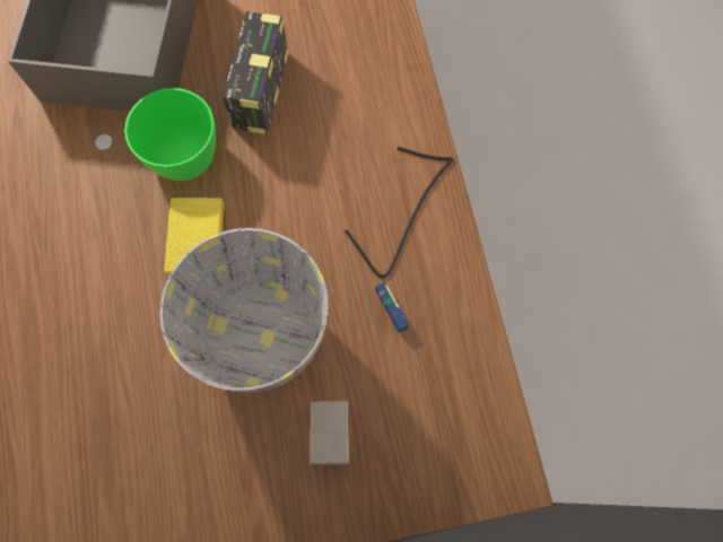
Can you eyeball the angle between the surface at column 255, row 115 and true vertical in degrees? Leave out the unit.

0

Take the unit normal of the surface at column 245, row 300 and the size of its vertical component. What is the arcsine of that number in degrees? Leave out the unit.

90

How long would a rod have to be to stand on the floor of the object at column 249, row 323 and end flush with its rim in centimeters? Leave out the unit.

13

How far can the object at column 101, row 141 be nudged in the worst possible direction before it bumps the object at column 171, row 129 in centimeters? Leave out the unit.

5

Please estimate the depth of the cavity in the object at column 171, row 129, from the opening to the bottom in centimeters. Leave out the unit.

6

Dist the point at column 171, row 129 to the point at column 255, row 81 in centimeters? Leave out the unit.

14

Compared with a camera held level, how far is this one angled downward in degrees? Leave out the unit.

72

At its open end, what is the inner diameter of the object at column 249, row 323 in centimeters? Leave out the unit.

16

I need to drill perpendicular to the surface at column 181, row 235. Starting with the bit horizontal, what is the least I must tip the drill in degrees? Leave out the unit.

90

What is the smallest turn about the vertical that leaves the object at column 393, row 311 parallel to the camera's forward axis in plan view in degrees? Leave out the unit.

29

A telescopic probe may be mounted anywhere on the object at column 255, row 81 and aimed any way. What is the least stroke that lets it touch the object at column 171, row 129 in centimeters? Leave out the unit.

2

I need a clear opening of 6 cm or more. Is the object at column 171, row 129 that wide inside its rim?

Yes

